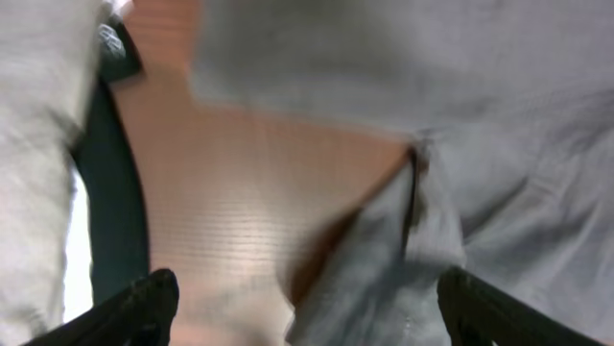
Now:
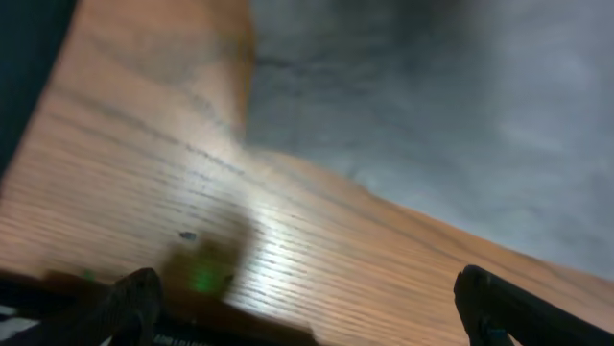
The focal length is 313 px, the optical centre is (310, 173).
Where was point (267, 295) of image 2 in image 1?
out of view
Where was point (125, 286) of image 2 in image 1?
on the gripper
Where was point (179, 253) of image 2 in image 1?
out of view
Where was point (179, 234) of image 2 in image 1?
out of view
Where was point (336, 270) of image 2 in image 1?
out of view
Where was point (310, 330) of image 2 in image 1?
out of view
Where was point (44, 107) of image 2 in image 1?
out of view
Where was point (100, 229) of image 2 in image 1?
out of view
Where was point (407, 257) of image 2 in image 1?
out of view
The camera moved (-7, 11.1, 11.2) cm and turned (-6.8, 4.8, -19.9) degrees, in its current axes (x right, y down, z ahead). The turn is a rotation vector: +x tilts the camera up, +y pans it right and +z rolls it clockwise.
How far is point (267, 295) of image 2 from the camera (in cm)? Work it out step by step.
Same point in image 1: out of view, so can't triangulate
Depth: about 23.2 cm
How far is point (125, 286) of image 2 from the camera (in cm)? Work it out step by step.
Same point in image 1: it moves with the camera, so can't triangulate
Depth: about 7.8 cm
